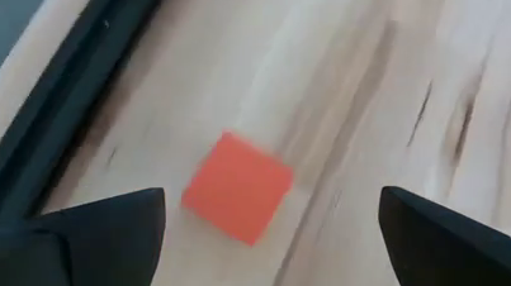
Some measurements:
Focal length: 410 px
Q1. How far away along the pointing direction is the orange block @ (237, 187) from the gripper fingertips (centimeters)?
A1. Close to 2.5cm.

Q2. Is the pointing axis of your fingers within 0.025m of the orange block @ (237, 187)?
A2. Yes.

